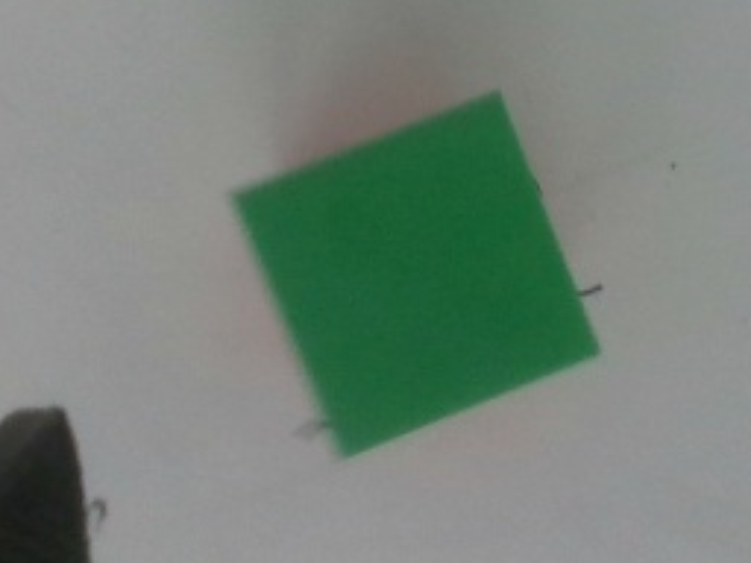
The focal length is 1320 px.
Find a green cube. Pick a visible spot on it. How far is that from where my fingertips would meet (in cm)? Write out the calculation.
Where the fingertips would meet: pixel (475, 483), depth ≈ 11.9 cm
Green cube: pixel (403, 241), depth ≈ 20.7 cm
Forward = object depth - fingertip depth = 20.7 - 11.9 = 8.8 cm
Right of the fingertips ≈ -0.9 cm
Down from the fingertips ≈ -1.7 cm
Total distance = sqrt(forward^2 + right^2 + down^2) = sqrt(8.8^2 + (-0.9)^2 + (-1.7)^2) = 9.0 cm
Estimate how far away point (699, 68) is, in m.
0.328
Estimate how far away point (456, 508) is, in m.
0.321
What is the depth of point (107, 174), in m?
0.319
